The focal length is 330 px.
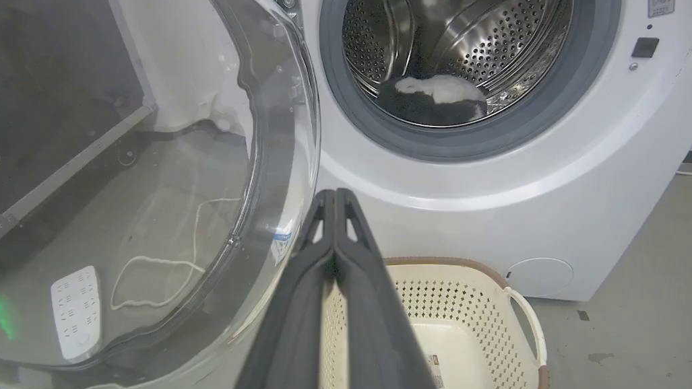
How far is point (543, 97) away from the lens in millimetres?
431

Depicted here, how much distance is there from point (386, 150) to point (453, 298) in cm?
29.3

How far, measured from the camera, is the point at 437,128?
0.54 meters

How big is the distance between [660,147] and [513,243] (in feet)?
0.77

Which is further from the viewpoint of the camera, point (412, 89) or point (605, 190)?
point (412, 89)

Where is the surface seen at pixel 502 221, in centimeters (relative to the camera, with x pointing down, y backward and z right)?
(4.2, -51.6, 24.3)

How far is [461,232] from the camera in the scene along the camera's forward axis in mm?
545

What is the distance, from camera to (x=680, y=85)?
1.156 feet

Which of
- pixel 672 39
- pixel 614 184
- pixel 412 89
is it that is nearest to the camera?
pixel 672 39

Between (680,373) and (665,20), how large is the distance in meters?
0.56

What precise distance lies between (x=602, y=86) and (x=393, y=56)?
0.41m

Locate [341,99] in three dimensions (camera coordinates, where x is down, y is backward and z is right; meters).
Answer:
(-0.131, -0.450, -0.007)

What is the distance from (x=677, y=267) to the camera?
26.89 inches

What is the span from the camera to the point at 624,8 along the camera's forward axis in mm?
333

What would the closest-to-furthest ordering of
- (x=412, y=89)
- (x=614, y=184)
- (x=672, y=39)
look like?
(x=672, y=39), (x=614, y=184), (x=412, y=89)

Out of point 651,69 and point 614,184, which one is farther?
point 614,184

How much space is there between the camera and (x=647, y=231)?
761mm

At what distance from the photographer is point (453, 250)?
0.57 meters

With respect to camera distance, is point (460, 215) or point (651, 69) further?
point (460, 215)

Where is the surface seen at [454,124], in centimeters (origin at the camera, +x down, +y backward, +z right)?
(-11.5, -54.1, 17.8)

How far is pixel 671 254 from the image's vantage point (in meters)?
0.71

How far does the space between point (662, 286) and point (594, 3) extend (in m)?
0.62

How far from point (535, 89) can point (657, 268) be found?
545mm
